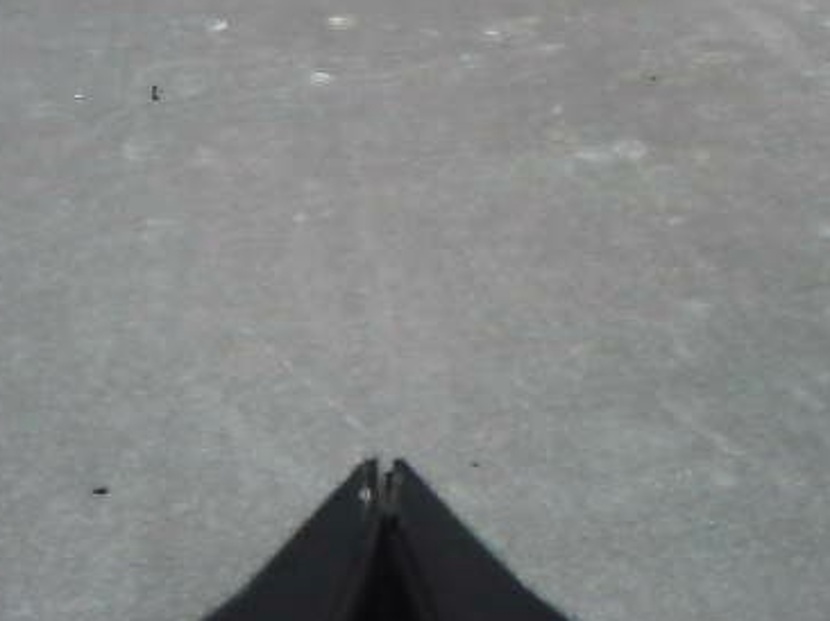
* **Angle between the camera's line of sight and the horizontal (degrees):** 37°
